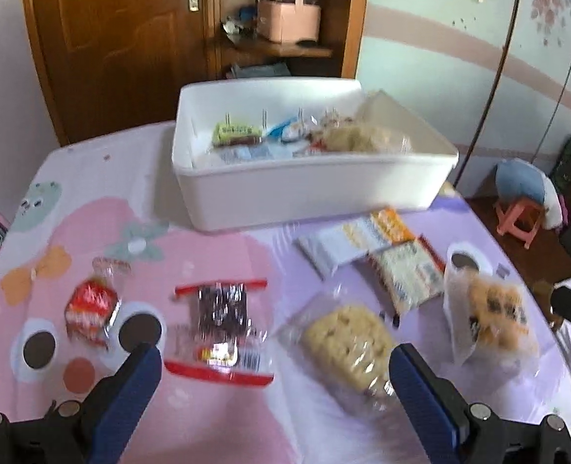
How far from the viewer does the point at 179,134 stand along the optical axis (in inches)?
11.91

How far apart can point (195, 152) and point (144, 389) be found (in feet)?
1.275

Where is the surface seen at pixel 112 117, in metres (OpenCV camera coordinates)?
(-0.887, -0.624, 1.316)

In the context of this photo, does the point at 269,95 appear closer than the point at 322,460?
No

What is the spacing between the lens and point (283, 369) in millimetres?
219

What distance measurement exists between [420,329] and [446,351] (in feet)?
0.110

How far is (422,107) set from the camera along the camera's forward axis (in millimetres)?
1057

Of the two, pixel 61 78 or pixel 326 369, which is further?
pixel 61 78

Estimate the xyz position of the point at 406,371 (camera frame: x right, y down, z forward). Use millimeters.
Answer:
(44, 48, 93)

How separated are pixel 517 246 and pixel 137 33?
7.364ft

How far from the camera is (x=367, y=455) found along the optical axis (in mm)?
171

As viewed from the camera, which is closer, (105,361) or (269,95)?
(105,361)

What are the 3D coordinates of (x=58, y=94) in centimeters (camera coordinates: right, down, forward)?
(-112.8, -74.3, 110.3)

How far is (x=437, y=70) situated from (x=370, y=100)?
29.49 inches

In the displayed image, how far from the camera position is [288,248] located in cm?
30.8

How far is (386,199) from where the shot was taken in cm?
33.5

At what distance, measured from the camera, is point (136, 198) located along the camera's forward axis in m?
0.353

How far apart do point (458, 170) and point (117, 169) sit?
152.9cm

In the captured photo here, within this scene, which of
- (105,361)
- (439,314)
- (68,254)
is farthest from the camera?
(68,254)

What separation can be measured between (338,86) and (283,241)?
1.015 feet

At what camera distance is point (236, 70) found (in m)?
1.233

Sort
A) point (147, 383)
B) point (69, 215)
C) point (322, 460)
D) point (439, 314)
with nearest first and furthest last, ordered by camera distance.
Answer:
point (147, 383) < point (322, 460) < point (439, 314) < point (69, 215)

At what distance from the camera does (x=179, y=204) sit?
346 mm
